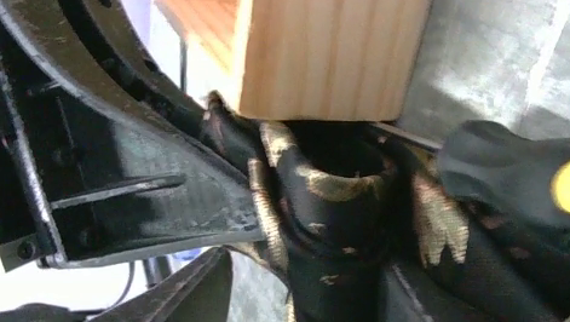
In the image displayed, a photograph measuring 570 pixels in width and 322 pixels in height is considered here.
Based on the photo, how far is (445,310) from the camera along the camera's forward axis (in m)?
0.091

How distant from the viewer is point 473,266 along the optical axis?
10.2 cm

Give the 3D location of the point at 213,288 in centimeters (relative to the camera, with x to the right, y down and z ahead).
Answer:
(-1.7, 3.1, 12.5)

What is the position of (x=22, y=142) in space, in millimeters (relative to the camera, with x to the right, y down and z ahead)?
(-86, -6, 180)

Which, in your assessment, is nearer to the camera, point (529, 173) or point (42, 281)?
point (529, 173)

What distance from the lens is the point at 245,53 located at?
4.93 inches

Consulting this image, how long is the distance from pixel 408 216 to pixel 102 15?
141 millimetres

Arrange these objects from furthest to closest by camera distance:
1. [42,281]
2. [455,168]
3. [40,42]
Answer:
1. [42,281]
2. [40,42]
3. [455,168]

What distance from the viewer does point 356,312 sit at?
131 mm

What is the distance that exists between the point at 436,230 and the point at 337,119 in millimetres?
43

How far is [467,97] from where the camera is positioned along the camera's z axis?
0.124 meters

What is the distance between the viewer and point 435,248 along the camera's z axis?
0.115 meters

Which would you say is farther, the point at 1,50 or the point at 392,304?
the point at 1,50

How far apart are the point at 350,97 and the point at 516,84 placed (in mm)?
44

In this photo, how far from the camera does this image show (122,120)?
172mm

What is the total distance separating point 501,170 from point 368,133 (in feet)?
0.189

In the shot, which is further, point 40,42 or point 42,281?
point 42,281

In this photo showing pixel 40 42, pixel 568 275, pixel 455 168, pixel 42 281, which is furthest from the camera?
pixel 42 281

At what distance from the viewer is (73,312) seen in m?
0.424

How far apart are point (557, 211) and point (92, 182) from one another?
0.158 metres

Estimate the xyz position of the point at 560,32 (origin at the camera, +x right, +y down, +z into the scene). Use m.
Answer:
(0.054, -0.025, 0.100)

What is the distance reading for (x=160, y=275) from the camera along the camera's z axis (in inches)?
19.55

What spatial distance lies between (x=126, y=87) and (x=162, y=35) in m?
0.320
